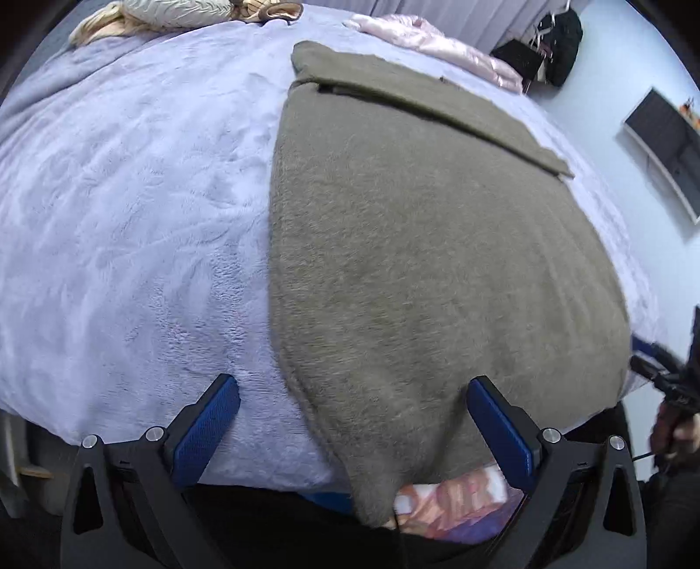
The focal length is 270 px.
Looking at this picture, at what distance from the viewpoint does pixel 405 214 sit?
14.4cm

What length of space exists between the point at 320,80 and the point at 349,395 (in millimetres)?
276

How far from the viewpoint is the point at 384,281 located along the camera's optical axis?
0.12 m

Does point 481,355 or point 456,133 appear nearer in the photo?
point 481,355

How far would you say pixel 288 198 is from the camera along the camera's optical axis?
12.4 cm

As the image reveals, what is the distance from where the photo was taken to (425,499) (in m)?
0.18

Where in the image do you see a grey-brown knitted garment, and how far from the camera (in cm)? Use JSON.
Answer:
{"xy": [416, 244], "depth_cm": 13.6}

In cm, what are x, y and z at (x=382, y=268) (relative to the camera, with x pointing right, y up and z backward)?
(1.4, 1.3, -12.3)

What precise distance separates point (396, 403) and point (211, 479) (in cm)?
8.4

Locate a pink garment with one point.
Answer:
(437, 39)

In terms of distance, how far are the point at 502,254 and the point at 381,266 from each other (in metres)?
0.09

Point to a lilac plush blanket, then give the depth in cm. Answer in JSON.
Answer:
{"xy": [131, 210], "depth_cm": 9.8}

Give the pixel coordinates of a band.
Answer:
[429,101]

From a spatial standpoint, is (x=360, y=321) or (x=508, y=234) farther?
(x=508, y=234)

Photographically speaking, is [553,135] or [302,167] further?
[553,135]

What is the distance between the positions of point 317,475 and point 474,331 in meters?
0.10

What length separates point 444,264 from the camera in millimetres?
136

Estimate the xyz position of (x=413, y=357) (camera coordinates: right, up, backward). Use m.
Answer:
(0.026, -0.025, -0.110)

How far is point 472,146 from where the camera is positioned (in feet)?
0.74

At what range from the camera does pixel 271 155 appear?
0.458 feet

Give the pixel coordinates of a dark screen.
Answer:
[665,135]

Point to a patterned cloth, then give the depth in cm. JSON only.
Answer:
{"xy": [455, 503], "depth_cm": 18.1}

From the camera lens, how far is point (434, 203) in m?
0.16
